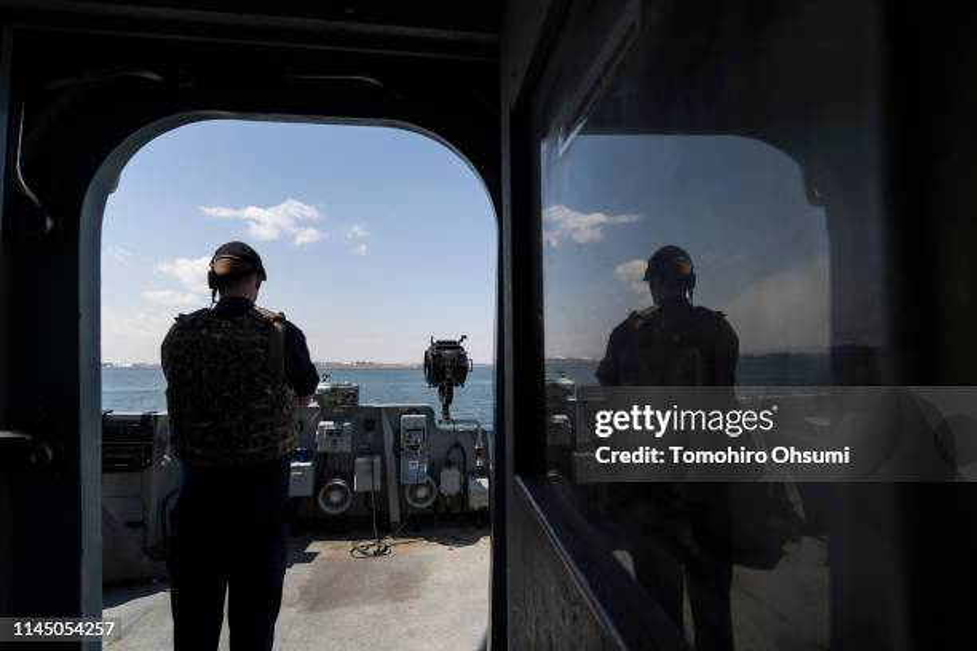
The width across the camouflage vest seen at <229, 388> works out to 0.46 m.
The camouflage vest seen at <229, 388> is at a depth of 2.28 m.
